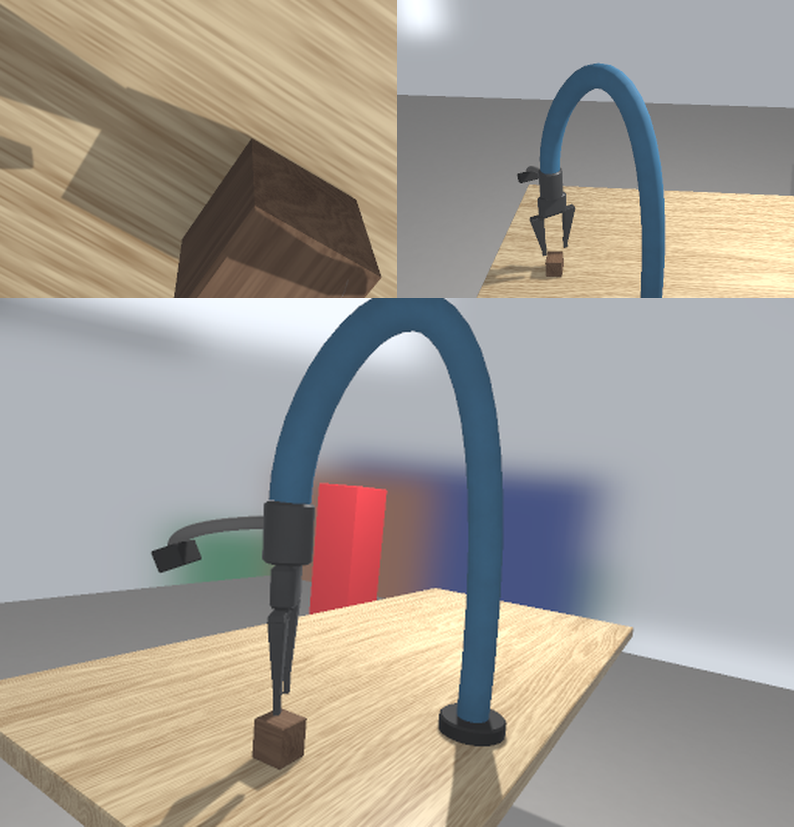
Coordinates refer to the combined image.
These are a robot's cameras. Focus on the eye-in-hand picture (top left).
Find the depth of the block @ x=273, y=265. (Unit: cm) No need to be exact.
18 centimetres
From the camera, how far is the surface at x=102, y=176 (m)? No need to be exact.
0.23 metres
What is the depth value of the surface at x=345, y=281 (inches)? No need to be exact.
7 inches
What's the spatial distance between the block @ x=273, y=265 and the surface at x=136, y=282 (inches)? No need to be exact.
3 inches
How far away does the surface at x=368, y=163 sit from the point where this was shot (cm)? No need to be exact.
22 centimetres
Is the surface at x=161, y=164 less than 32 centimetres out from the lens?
yep
